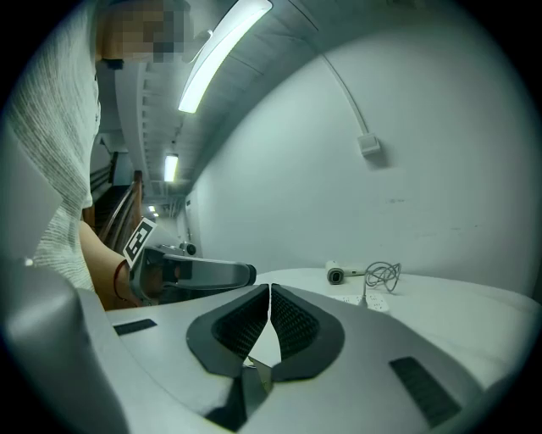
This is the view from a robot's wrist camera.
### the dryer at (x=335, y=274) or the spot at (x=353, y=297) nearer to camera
The spot at (x=353, y=297)

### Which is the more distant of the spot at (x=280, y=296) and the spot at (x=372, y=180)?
The spot at (x=372, y=180)

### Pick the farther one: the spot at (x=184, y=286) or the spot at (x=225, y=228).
The spot at (x=225, y=228)

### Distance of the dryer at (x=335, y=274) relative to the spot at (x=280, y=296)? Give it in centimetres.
46.7 centimeters

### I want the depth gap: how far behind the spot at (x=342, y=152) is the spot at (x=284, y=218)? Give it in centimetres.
28.4 centimeters

